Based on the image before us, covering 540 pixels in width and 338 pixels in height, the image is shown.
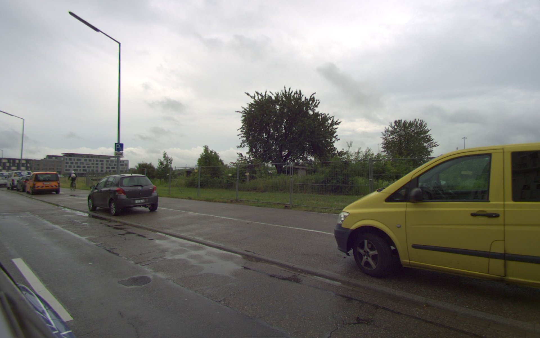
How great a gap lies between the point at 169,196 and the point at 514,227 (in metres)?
18.1

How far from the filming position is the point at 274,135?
31.1 meters

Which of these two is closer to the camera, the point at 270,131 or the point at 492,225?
the point at 492,225

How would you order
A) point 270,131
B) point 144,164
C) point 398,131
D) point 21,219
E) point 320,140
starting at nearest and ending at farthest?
point 21,219, point 320,140, point 270,131, point 144,164, point 398,131

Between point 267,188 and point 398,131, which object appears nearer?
point 267,188

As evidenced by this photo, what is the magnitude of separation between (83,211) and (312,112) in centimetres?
2435

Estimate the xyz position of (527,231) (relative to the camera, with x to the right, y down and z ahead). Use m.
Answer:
(2.84, 0.67, 3.05)

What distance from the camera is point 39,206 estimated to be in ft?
47.7

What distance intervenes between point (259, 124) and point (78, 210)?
25.2m

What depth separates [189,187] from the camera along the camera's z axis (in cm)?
3045

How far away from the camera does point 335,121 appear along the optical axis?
3212cm

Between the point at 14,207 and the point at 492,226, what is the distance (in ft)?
59.5

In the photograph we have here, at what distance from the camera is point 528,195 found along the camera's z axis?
3071 mm

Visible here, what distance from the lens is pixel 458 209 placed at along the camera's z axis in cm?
346

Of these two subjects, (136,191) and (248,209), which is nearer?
(136,191)

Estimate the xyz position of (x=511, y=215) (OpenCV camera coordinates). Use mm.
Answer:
(2745, 510, 3140)

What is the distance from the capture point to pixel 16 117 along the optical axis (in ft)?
112

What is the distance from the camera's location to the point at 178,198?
1726 centimetres

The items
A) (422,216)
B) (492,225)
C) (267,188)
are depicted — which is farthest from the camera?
(267,188)

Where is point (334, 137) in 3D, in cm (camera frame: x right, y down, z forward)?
(782, -341, 3213)

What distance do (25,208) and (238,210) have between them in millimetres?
9983

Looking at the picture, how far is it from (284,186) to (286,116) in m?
11.8

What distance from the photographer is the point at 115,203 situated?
10.3 m
